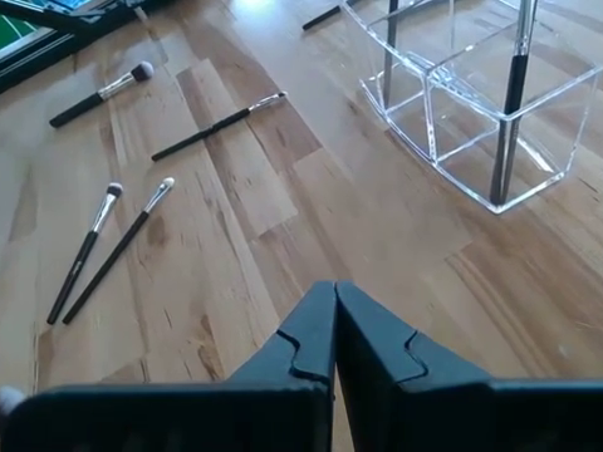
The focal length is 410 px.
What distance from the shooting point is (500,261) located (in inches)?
9.28

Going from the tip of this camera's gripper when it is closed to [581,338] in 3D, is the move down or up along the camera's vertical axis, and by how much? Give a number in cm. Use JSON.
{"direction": "down", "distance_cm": 3.7}

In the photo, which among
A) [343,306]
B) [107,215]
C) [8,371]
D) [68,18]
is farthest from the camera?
[68,18]

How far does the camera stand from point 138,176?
387 millimetres

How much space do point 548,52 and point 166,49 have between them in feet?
1.42

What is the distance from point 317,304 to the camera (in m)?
0.09

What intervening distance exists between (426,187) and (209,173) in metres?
0.18

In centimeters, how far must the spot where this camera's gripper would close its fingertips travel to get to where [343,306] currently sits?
2.2

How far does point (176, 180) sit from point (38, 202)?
165 millimetres

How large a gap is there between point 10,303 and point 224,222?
199 millimetres

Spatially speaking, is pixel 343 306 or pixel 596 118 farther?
pixel 596 118

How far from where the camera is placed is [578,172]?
25.1 centimetres

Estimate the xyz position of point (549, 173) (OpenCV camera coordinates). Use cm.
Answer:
(15.7, -3.3, 25.7)

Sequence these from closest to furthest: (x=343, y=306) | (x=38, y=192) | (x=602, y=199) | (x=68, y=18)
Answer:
(x=343, y=306) < (x=602, y=199) < (x=38, y=192) < (x=68, y=18)

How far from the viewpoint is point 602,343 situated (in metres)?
0.20

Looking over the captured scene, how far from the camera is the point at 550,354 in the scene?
0.661 ft

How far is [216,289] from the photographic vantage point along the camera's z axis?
0.29m

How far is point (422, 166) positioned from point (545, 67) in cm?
12.8

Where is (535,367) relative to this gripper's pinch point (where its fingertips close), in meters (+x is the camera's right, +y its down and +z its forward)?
(0.105, 0.051, 0.092)

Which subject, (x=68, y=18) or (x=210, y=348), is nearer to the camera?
(x=210, y=348)

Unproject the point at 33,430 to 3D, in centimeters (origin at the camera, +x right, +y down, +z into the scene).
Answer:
(-2.3, 1.8, 3.5)

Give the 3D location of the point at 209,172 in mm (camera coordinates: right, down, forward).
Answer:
(-81, -47, 359)

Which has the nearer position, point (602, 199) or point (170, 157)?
point (602, 199)

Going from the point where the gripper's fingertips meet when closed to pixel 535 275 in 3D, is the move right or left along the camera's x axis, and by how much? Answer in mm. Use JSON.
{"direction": "right", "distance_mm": 119}

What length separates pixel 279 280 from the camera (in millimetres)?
274

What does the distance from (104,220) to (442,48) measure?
337 millimetres

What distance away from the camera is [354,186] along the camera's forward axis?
30.0 centimetres
